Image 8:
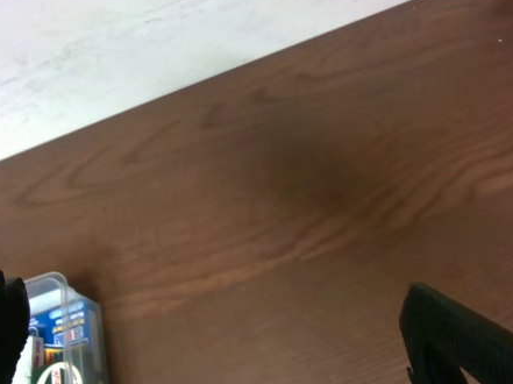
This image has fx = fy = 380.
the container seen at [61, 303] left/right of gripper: left
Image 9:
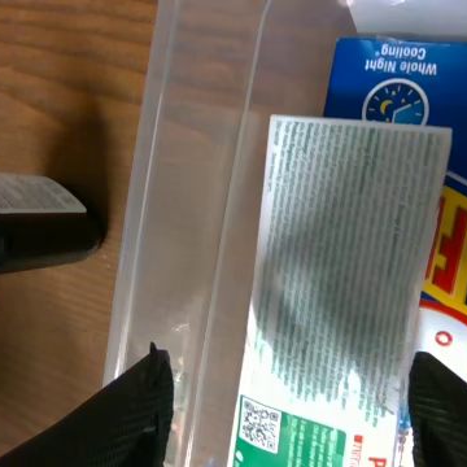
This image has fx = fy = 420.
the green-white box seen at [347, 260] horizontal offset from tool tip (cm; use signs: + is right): 1.5
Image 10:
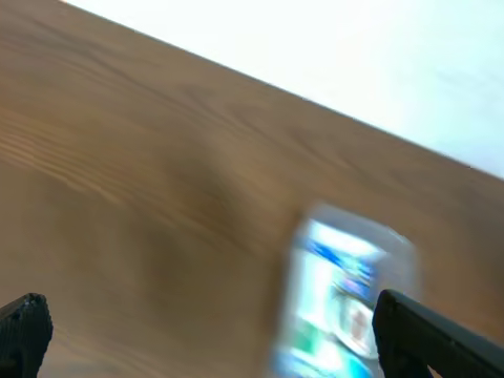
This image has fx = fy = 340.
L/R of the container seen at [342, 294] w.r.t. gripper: right
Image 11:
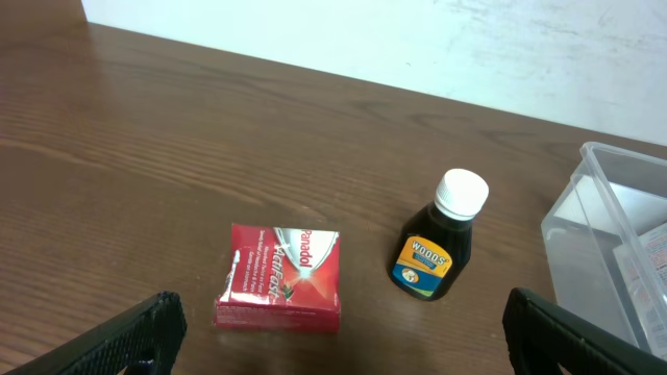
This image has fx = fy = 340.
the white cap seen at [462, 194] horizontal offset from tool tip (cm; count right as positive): 8.0
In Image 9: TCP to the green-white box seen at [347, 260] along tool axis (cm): 2.6
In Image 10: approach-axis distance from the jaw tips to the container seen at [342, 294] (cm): 24.2
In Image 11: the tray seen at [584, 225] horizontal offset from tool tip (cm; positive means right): 21.9
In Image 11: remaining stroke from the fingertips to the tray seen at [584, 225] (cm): 18.1
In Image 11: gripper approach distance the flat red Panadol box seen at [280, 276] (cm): 11.5
